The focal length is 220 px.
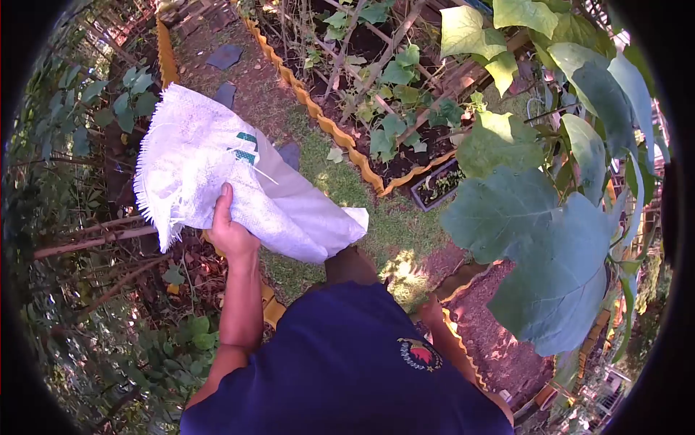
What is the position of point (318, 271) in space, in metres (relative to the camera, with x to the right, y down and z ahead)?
(-0.139, 0.390, 1.448)

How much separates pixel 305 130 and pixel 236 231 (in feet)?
4.410

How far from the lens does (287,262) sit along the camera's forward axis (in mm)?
1449

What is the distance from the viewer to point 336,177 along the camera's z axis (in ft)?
4.840

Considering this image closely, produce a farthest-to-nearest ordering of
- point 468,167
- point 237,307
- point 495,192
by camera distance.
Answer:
point 468,167
point 237,307
point 495,192

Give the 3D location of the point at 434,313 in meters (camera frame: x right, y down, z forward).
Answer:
(0.286, 0.301, 0.577)

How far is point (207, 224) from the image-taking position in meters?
0.256

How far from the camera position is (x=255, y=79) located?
1498 millimetres

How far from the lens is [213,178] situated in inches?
9.59

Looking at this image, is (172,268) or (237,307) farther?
(172,268)

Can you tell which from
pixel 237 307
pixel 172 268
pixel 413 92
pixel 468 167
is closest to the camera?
pixel 237 307

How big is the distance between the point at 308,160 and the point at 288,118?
1.198 ft

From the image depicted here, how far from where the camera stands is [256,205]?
316 mm

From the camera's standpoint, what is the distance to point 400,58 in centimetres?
54.2

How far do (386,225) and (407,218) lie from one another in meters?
0.161

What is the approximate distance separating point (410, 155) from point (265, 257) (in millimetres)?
1177

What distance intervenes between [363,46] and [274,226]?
1764 mm

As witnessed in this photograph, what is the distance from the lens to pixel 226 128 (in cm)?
27.0

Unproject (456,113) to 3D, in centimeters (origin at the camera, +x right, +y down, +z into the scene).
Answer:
(30.8, -26.5, 48.7)

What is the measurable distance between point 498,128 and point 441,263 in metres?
1.303

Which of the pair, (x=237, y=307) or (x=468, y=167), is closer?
(x=237, y=307)

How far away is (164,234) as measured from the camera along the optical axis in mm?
214

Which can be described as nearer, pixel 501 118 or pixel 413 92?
pixel 501 118
